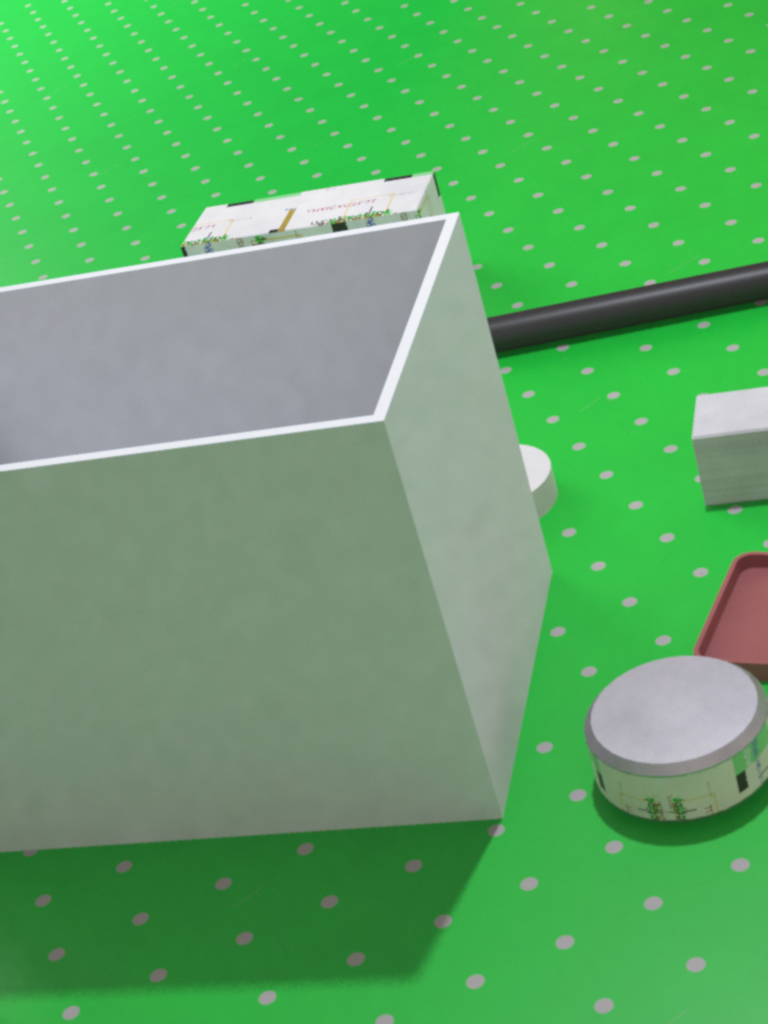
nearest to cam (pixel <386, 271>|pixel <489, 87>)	pixel <386, 271>
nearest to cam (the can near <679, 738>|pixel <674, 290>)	can near <679, 738>
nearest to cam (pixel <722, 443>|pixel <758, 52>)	pixel <722, 443>
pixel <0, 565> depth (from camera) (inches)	34
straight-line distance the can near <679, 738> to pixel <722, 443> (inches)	10
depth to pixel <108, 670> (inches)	35
